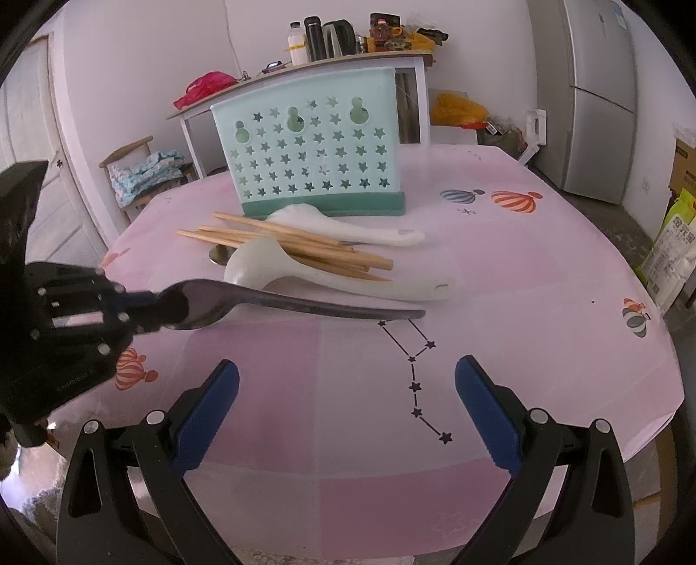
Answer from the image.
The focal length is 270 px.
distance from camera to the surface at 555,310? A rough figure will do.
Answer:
14 cm.
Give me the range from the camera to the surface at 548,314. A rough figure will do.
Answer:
14 cm.
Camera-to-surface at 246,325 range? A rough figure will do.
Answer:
17 cm.
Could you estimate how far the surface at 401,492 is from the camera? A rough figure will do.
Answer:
8 cm.
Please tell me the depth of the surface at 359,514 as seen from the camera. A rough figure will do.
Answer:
8 cm.
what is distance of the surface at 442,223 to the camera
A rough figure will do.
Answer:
23 cm.
